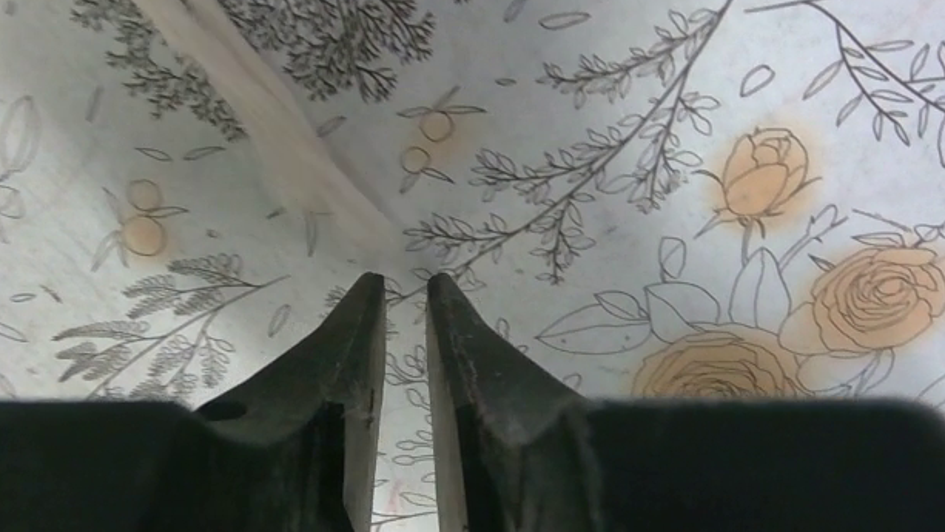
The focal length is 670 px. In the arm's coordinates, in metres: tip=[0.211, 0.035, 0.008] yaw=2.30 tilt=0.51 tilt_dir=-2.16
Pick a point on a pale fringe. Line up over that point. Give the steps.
Pale fringe: at (313, 190)
Spot straight below the gripper: (409, 274)
Offset right in the image ≈ -0.021 m
Offset up in the image ≈ 0.020 m
Image right, in the arm's axes = (cos(yaw), sin(yaw)) = (cos(2.30), sin(2.30)) = (-0.666, 0.746)
Image up, in the arm's axes = (-sin(yaw), cos(yaw)) = (-0.746, -0.666)
Move = offset right × image right + offset up × image up = -0.021 × (-0.666, 0.746) + 0.020 × (-0.746, -0.666) = (-0.001, -0.029) m
Goal = tip + move = (0.211, 0.035) + (-0.001, -0.029) = (0.210, 0.006) m
Distance to move = √((-0.001)² + (-0.029)²) = 0.029 m
Already lined up (within 0.02 m)? 0.029 ≥ 0.02, so no
